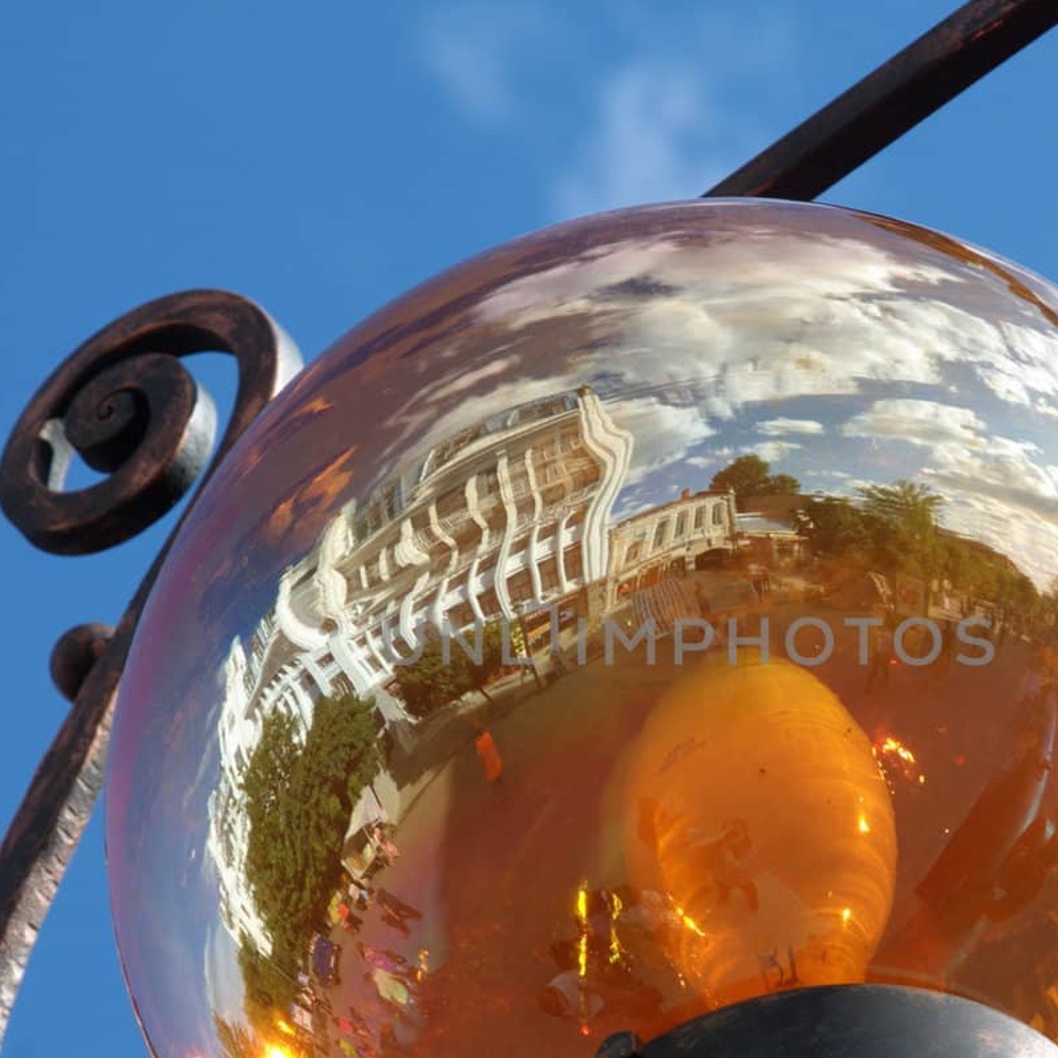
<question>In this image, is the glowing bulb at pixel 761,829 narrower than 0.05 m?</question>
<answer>no</answer>
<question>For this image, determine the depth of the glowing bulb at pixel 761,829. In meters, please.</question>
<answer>1.24 m</answer>
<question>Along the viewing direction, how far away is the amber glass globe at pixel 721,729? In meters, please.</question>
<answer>1.24 m</answer>
